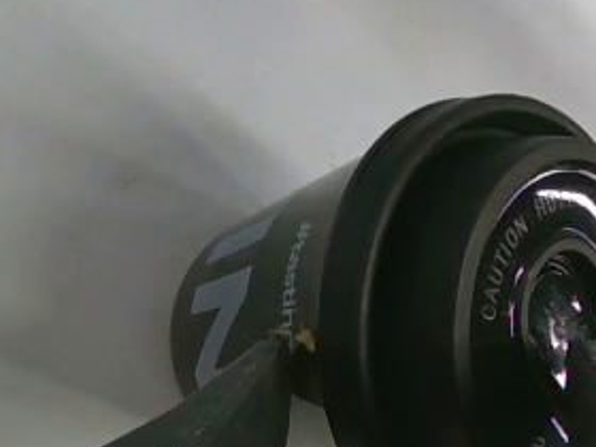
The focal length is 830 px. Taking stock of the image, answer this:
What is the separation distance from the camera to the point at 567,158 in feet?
0.484

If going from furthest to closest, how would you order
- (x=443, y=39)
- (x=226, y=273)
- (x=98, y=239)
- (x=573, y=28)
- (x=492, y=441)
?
(x=573, y=28) → (x=443, y=39) → (x=98, y=239) → (x=226, y=273) → (x=492, y=441)

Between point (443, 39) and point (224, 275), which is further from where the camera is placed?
point (443, 39)

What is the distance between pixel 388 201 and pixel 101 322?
10.2cm

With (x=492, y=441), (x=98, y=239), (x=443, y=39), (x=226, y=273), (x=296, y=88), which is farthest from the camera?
(x=443, y=39)

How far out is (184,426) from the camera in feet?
0.348

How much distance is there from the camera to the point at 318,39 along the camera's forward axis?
0.865ft

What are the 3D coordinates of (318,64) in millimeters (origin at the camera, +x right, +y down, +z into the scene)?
(7, -49, 262)

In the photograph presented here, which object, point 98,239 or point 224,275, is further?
point 98,239

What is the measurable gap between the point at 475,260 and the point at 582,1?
10.19 inches

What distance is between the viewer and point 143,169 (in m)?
0.225

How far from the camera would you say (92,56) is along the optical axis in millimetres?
221

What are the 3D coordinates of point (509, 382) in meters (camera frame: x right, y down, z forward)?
(0.035, 0.027, 0.135)

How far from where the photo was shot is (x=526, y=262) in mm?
140

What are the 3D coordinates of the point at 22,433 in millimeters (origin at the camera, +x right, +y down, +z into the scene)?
(-62, 48, 200)

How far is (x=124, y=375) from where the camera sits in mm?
215

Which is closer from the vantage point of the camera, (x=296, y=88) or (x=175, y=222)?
(x=175, y=222)

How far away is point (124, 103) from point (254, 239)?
0.061 meters

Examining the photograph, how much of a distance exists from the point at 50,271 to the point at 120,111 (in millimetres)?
45

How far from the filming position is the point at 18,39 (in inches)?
8.34

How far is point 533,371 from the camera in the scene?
0.454 feet

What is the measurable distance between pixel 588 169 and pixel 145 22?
13.0cm

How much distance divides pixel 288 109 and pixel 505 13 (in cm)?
11.5
